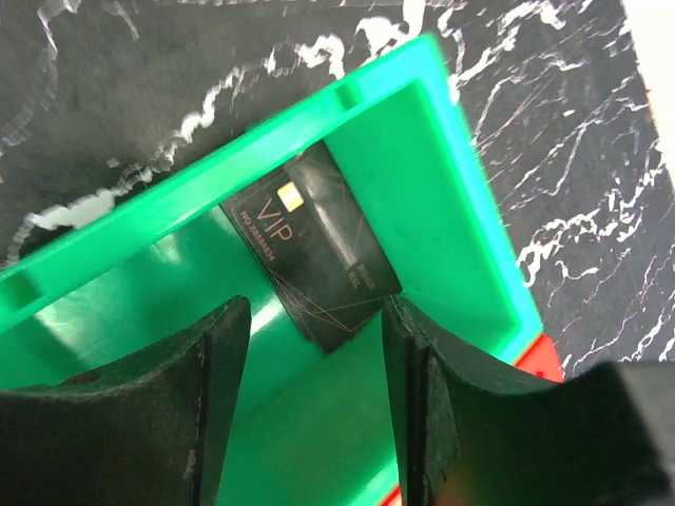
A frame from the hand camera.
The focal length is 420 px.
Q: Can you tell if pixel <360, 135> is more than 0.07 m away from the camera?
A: yes
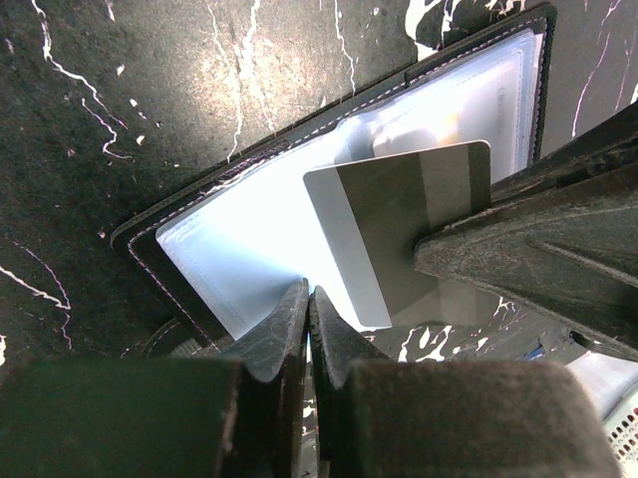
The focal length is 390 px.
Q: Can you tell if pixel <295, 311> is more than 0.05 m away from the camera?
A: yes
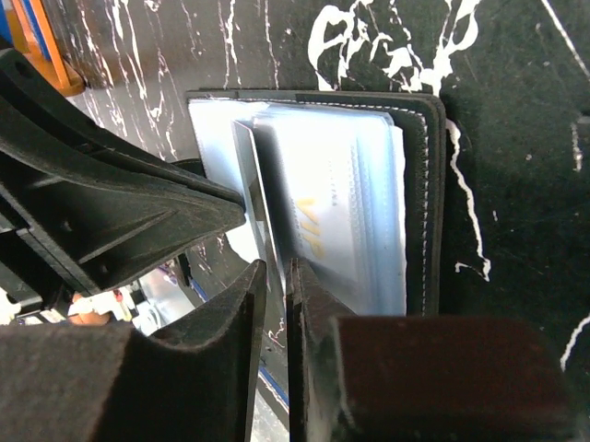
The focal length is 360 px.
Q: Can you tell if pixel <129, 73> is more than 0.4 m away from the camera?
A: no
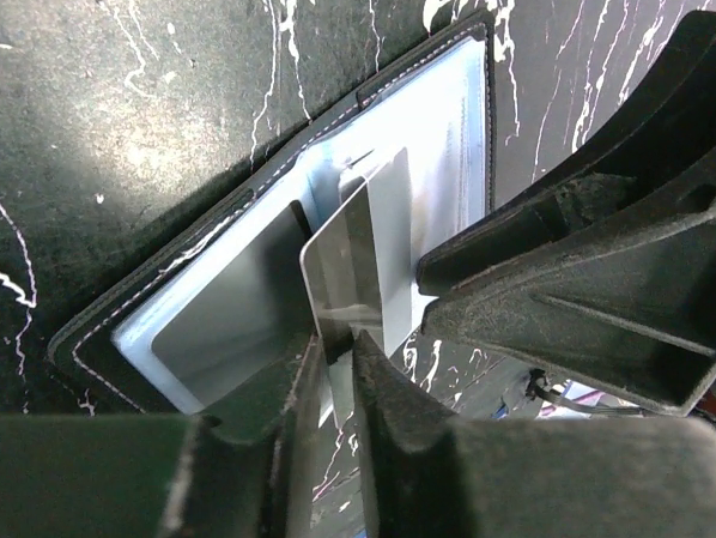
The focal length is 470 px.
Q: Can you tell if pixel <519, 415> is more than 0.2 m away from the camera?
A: yes
